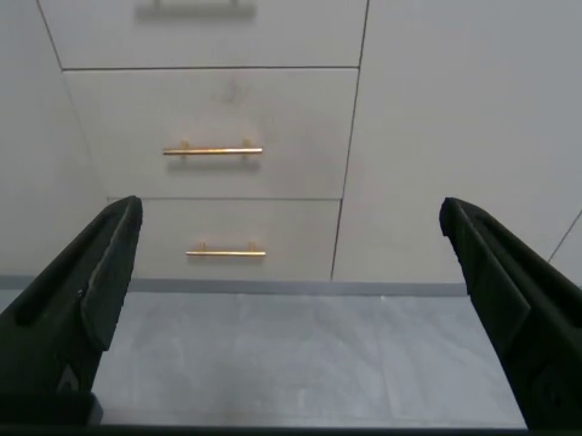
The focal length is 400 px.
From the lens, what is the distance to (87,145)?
63.9cm

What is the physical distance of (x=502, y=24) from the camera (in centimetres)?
52.5

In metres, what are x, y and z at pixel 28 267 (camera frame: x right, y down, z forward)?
(-0.593, 0.111, 0.858)

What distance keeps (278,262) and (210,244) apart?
150 millimetres

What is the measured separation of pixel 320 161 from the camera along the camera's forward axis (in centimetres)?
67.0

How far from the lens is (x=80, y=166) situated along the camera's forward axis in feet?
2.193

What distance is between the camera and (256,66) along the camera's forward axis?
0.554 meters

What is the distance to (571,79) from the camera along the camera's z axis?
0.578m

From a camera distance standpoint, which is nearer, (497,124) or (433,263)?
(497,124)

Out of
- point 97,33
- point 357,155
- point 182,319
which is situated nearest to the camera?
point 97,33

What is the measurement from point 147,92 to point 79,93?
10.4cm

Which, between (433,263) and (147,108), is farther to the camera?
(433,263)

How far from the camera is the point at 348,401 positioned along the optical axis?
2.417ft

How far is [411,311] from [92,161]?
2.316ft

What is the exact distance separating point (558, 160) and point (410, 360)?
17.44 inches

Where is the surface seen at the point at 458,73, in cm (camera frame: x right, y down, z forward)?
(23.2, -20.2, 56.8)

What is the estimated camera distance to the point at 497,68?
564 millimetres

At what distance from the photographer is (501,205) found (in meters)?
0.739

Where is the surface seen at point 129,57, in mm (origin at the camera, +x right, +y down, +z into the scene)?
(-226, -224, 540)

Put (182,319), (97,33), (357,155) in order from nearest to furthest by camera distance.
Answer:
1. (97,33)
2. (357,155)
3. (182,319)

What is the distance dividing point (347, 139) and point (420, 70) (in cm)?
14.3

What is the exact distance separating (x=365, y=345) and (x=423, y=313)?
6.21 inches

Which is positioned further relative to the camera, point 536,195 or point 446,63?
point 536,195
